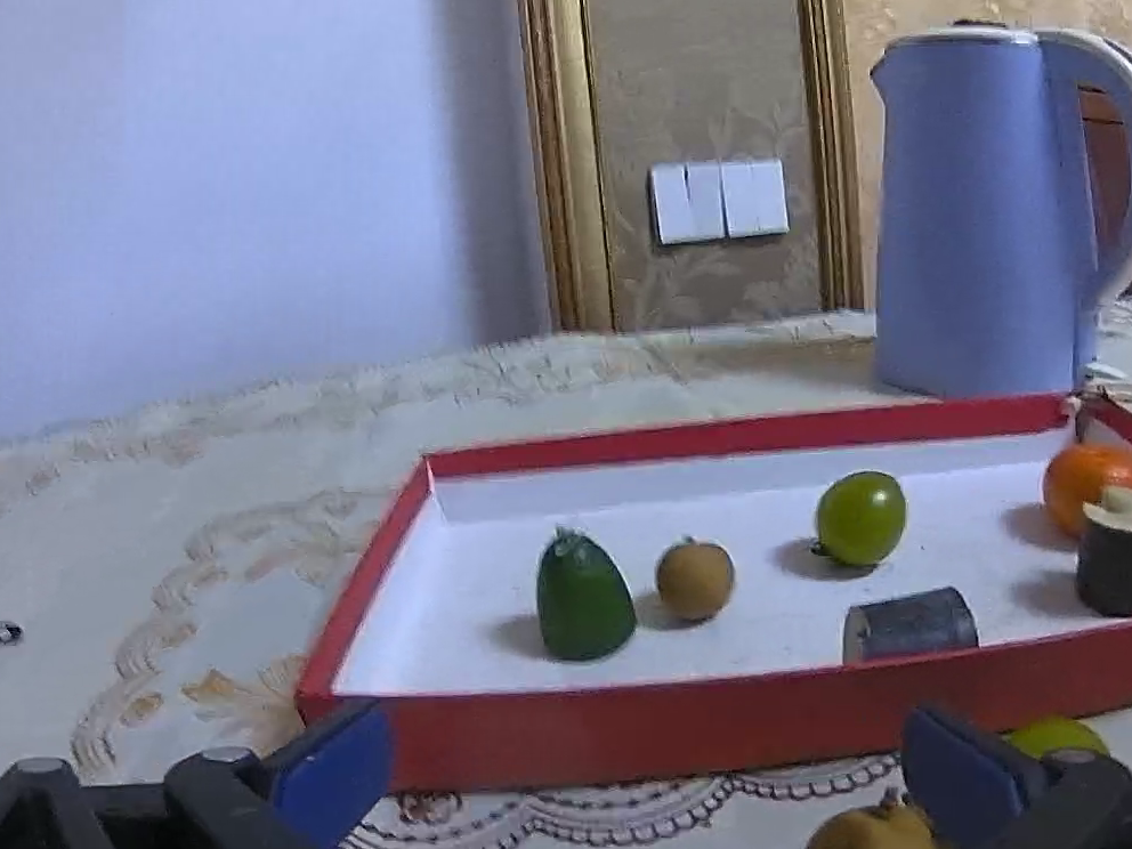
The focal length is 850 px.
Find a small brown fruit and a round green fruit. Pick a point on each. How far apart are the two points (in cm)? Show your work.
Small brown fruit: pixel (695, 577), depth ≈ 27.6 cm
Round green fruit: pixel (858, 518), depth ≈ 29.7 cm
Gap across the image ≈ 6.2 cm
Depth gap = 29.7 − 27.6 = 2.1 cm
Straight-line distance = √(gap across the image² + depth gap²) = √(6.2² + 2.1²) = 6.5 cm
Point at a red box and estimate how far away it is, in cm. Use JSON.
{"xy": [786, 714], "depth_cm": 20.3}
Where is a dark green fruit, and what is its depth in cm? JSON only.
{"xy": [583, 597], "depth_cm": 26.1}
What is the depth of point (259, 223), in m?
0.87
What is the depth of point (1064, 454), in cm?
31.2
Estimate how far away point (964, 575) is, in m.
0.30
